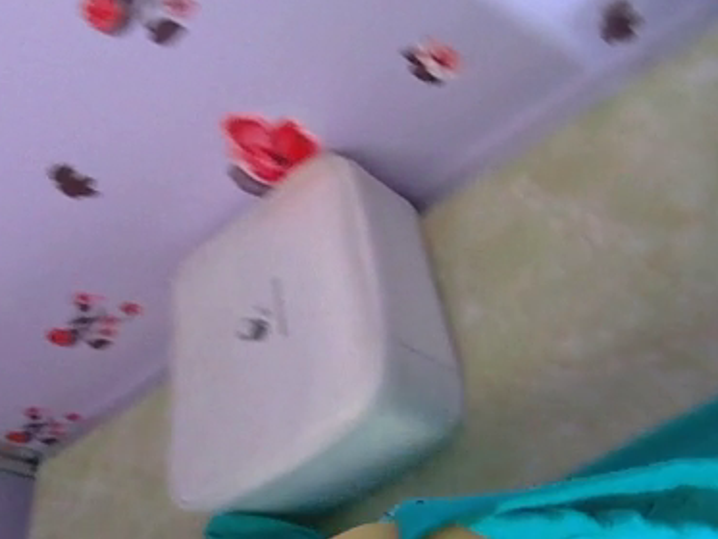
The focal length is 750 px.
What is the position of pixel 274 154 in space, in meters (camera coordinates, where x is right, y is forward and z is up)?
(-0.071, 0.643, 0.098)

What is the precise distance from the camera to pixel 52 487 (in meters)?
0.904

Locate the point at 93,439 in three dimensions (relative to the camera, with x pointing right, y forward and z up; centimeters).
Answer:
(-30.9, 88.6, -19.8)

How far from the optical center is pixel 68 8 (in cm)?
52.3

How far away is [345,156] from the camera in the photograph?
0.650 meters

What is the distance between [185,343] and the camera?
66.4cm

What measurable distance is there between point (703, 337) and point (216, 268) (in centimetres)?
40.9

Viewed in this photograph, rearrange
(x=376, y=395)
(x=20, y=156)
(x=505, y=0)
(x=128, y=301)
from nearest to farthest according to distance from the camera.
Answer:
(x=376, y=395)
(x=505, y=0)
(x=20, y=156)
(x=128, y=301)

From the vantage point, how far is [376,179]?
0.627m

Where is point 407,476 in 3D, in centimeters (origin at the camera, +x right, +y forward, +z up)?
(3.6, 55.5, -15.3)

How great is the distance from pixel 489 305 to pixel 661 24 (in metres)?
0.255

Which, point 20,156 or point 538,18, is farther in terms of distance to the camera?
point 20,156

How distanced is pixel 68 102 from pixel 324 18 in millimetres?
209

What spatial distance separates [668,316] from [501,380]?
0.126 m

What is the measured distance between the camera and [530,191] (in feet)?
1.927

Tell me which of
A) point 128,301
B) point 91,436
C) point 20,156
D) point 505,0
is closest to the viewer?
point 505,0

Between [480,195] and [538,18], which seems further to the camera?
[480,195]

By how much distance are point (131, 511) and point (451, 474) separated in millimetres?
398

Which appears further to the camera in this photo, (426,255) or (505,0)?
(426,255)

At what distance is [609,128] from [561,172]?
4.8 cm

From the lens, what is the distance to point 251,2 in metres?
0.529

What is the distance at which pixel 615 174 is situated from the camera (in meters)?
0.539

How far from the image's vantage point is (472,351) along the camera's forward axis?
22.14 inches
